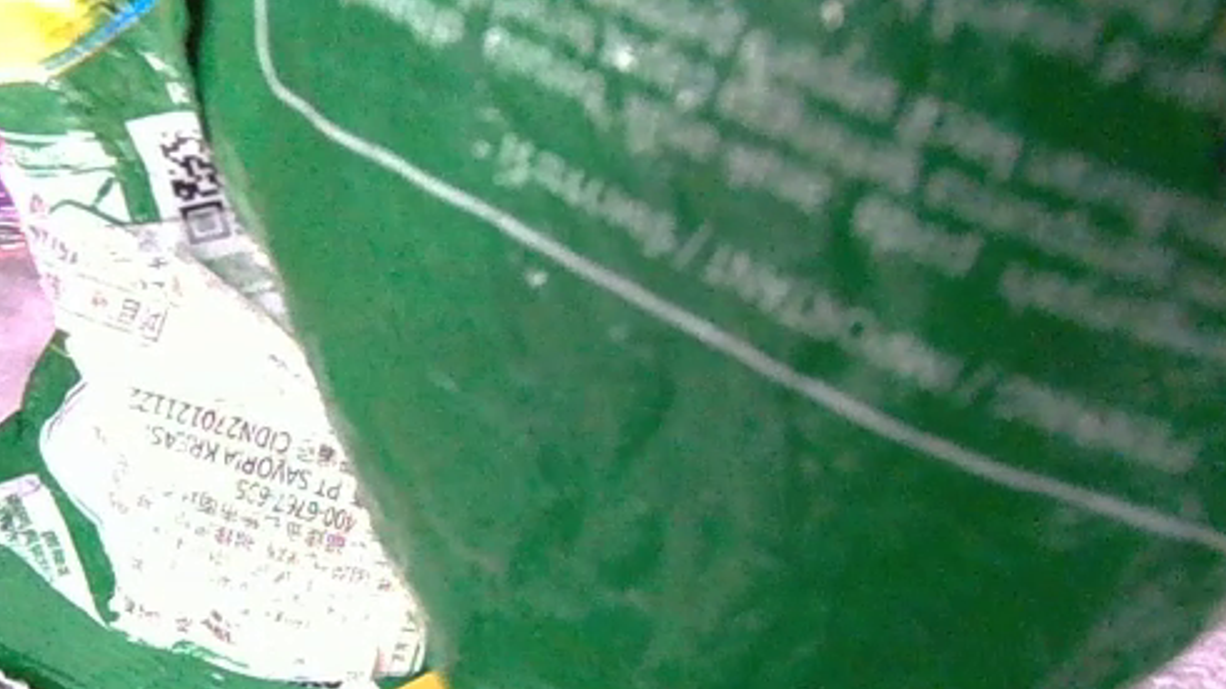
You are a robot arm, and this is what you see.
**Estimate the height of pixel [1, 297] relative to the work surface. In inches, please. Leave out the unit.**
0.0

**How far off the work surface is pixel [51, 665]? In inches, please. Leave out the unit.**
2.0

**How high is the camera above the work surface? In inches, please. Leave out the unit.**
5.4

